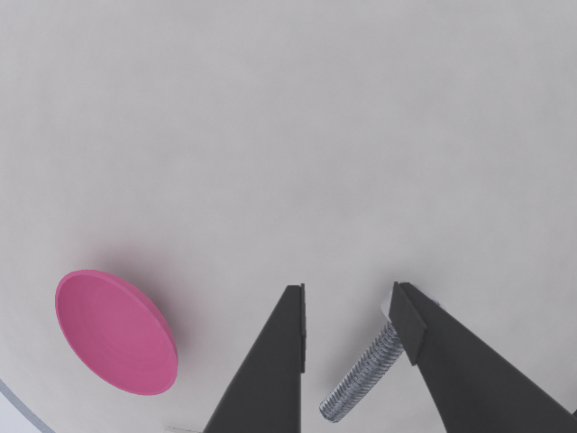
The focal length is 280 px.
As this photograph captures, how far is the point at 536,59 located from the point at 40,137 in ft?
1.20

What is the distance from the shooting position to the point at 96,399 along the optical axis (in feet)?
0.69

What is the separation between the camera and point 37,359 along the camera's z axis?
0.679 ft

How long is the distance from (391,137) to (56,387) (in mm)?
431

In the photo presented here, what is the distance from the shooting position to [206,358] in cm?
18.0

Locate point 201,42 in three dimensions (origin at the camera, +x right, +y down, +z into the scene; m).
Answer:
(-0.049, -0.098, 0.133)

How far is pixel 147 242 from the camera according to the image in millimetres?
161

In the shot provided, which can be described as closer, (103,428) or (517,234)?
(517,234)

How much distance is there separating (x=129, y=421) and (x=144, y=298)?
207mm

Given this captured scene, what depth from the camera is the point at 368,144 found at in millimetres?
142

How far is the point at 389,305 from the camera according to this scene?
0.456 feet

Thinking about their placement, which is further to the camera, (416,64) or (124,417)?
(124,417)

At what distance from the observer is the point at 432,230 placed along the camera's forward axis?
0.495ft

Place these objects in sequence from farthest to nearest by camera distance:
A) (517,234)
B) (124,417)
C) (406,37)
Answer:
(124,417) > (517,234) > (406,37)

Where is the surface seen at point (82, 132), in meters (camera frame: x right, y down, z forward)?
(-0.137, -0.056, 0.147)

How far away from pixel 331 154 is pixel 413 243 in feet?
0.23

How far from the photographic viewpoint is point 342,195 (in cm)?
14.9
